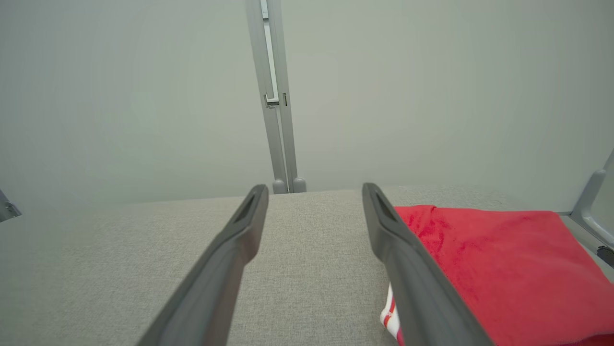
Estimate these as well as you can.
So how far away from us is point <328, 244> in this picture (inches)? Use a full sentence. The camera is separated from point <328, 244> by 12.6 inches.
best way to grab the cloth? pinch a raised fold or edge gently
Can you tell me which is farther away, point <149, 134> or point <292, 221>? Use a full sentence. Of the pair point <149, 134> and point <292, 221>, the one farther out is point <149, 134>.
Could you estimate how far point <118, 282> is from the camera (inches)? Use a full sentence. Seen from the camera, point <118, 282> lies at a depth of 11.2 inches.
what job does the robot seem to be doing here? It looks like it's handling a piece of red fabric, maybe to fold or move it.
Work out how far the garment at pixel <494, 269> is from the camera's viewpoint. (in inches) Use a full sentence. Along the camera's viewing axis, the garment at pixel <494, 269> is 8.2 inches out.
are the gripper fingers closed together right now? no, they're apart
